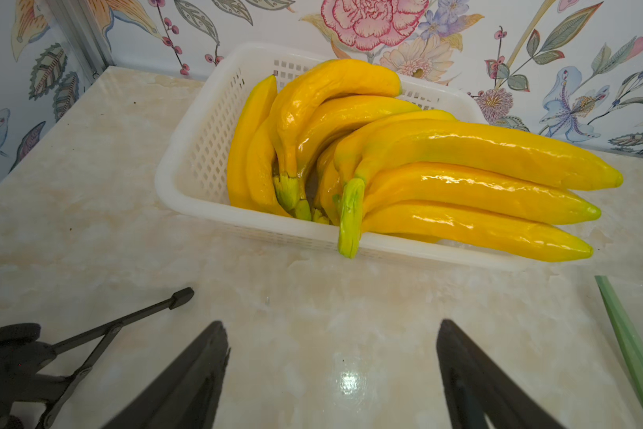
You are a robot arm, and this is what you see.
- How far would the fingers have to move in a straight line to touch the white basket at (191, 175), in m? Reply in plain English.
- From the fingertips, the distance to the white basket comes to 0.211 m.
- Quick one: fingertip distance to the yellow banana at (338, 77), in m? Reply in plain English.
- Distance from the fingertips to the yellow banana at (338, 77): 0.218 m.
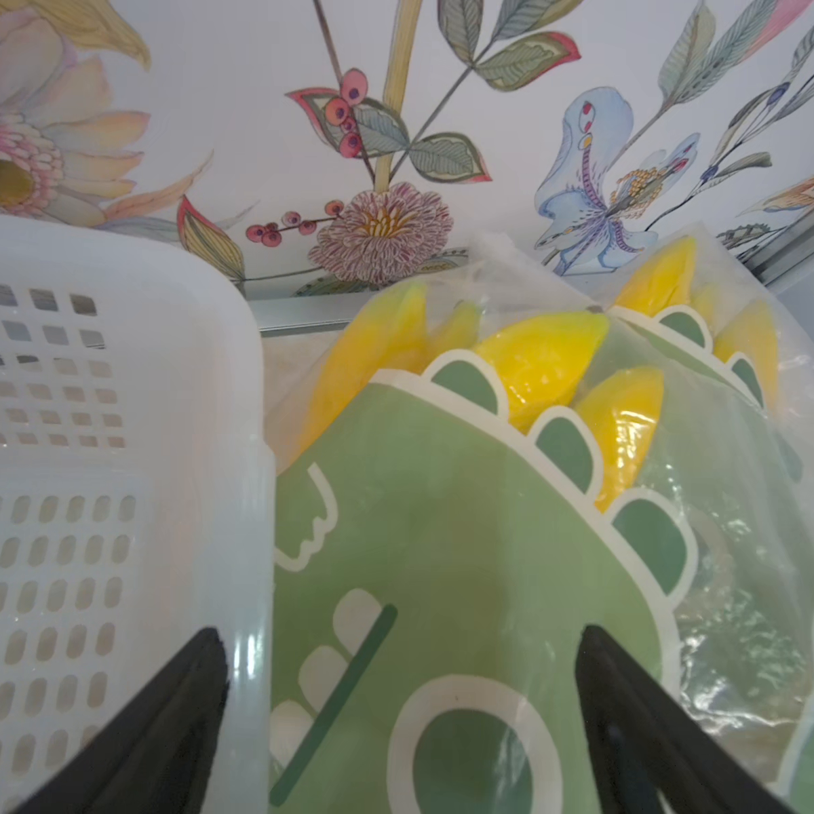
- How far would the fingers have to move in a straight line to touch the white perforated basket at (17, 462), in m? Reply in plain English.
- From the fingertips, the distance to the white perforated basket comes to 0.186 m.
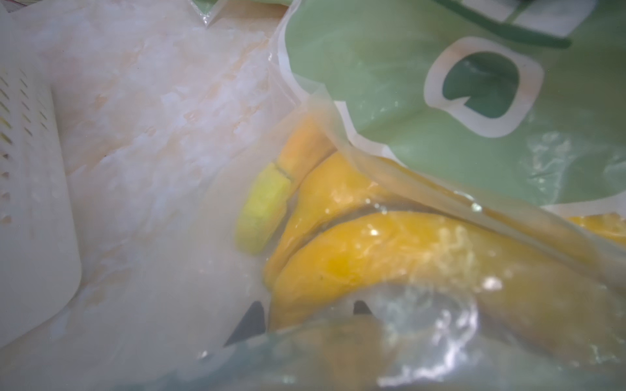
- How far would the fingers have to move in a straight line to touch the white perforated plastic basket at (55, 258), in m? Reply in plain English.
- From the fingertips, the distance to the white perforated plastic basket comes to 0.137 m.
